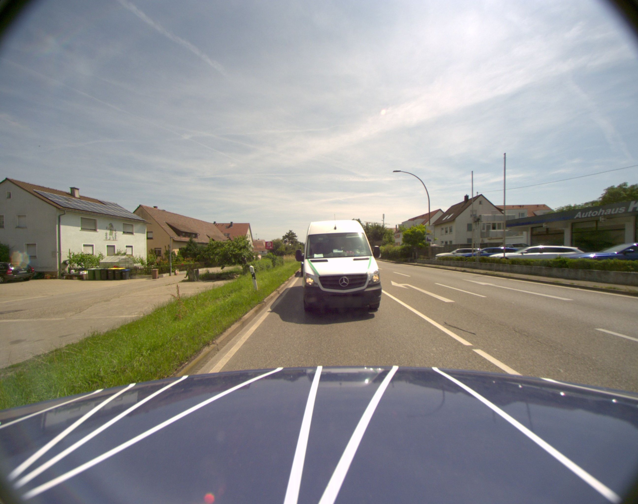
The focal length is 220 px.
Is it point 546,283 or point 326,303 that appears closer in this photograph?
point 326,303

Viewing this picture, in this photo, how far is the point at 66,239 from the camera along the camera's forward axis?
21.6 meters

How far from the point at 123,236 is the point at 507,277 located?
3785cm

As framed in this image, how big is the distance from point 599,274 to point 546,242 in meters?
21.4

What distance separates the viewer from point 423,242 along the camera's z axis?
84.2 ft

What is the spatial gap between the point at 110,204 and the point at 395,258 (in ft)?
129

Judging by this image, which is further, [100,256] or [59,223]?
[100,256]

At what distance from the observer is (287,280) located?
39.1ft

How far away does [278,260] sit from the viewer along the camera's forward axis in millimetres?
29801

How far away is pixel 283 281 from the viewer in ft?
36.7

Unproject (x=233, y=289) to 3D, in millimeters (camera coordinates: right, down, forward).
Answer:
(-3791, 1530, 9802)

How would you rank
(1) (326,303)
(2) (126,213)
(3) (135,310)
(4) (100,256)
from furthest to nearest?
(2) (126,213), (4) (100,256), (3) (135,310), (1) (326,303)

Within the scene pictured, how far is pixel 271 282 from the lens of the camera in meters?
11.0

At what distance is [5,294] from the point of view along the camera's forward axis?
46.5 ft

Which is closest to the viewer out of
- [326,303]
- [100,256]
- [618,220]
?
[326,303]

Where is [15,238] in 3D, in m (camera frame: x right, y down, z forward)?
(-28.45, -1.46, 20.90)

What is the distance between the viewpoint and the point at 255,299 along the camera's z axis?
7263 mm

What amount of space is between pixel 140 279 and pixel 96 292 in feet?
22.2

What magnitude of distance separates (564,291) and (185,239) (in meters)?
46.3

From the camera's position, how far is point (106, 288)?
55.2ft

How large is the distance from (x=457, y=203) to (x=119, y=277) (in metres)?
59.5

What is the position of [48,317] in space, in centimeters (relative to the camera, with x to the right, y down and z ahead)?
(-1044, 240, 860)
